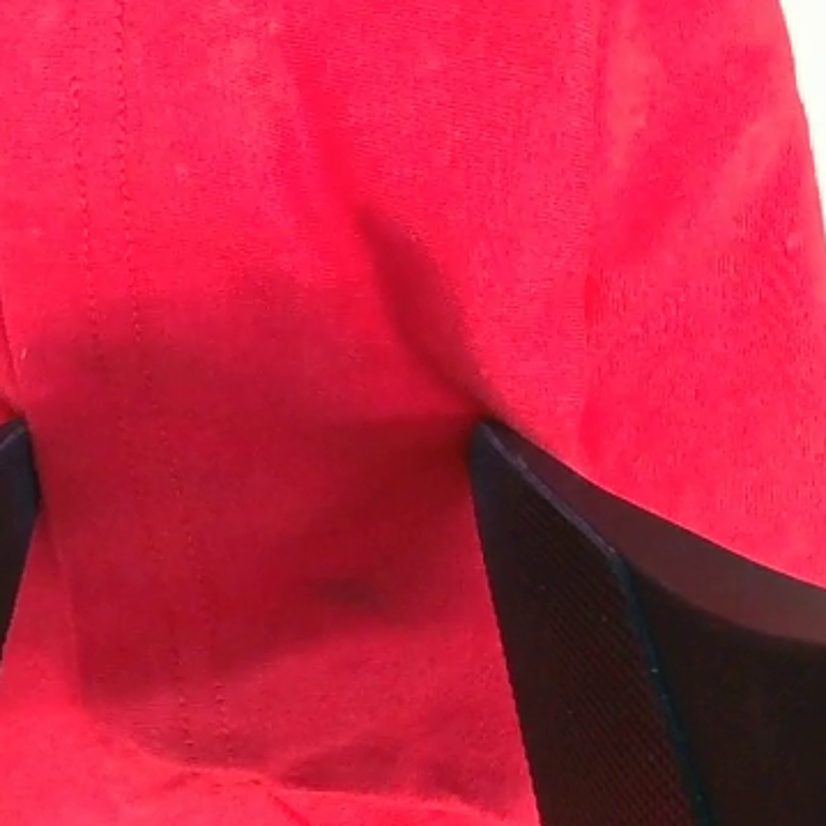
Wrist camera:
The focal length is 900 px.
How much does the wrist need to advance for the fingertips to be even with the red cloth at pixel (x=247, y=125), in cm? 2.3 cm from the fingertips.
